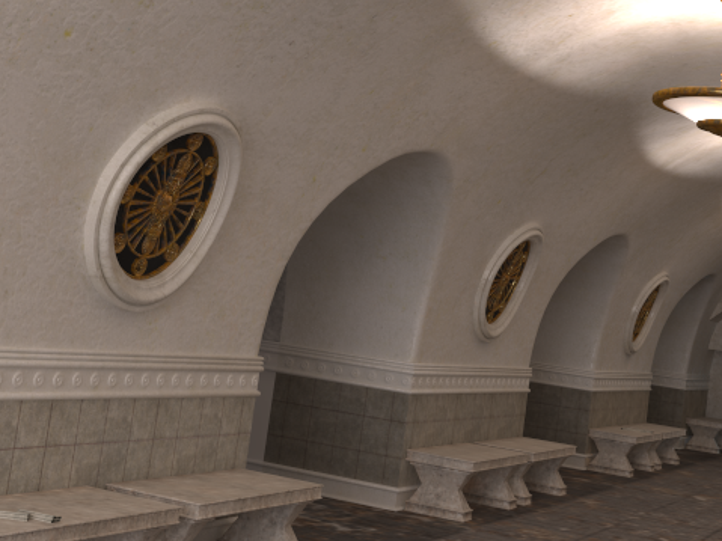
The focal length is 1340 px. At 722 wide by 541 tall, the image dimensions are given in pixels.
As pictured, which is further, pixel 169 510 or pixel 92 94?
pixel 169 510

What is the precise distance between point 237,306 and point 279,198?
0.74 m

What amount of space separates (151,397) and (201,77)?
192cm

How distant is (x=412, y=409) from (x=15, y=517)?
5.69 m

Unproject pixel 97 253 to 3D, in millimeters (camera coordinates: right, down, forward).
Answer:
(-1367, -89, 6972)

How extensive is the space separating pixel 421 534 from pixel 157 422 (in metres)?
3.16

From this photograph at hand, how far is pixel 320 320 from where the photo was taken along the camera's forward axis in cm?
1178

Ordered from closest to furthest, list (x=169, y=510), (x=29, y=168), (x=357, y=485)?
(x=29, y=168) < (x=169, y=510) < (x=357, y=485)

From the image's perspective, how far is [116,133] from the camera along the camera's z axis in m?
6.78

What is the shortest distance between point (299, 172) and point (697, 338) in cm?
1527

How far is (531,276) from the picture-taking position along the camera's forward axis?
13276 mm

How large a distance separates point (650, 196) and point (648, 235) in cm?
150

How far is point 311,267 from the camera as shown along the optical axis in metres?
11.8

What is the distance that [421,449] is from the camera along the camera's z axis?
11.6 m

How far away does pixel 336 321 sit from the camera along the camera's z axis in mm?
11717

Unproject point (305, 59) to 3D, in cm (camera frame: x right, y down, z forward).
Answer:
(-32, -122, 764)

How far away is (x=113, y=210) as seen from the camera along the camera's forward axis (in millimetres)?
6893

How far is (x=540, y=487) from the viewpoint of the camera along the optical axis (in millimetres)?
13946

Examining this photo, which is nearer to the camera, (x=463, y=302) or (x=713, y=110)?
(x=713, y=110)

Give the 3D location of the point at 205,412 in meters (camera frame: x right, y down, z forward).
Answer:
(-0.96, 0.87, 8.38)

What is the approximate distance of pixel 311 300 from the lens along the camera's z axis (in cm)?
1182

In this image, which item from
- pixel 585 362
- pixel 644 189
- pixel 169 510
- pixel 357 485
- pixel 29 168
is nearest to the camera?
pixel 29 168

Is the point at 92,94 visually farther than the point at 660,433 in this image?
No
